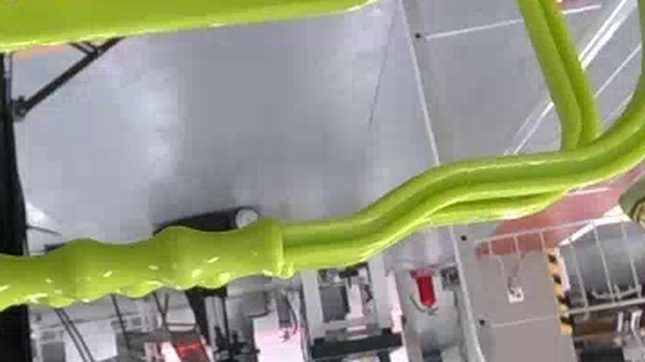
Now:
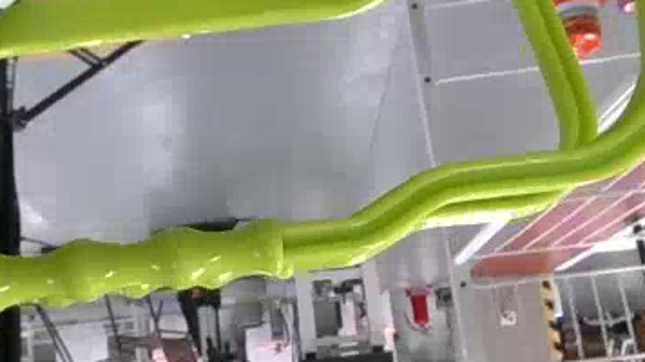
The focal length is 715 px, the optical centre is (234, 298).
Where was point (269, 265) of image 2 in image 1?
moved
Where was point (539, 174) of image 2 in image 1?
moved
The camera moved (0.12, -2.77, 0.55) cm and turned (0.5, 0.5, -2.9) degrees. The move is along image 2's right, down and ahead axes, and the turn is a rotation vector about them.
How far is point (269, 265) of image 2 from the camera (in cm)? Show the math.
Match in image 1: it moved, so can't triangulate
Depth ≈ 17.4 cm
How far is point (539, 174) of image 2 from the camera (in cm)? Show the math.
Match in image 1: it moved, so can't triangulate
Depth ≈ 17.8 cm
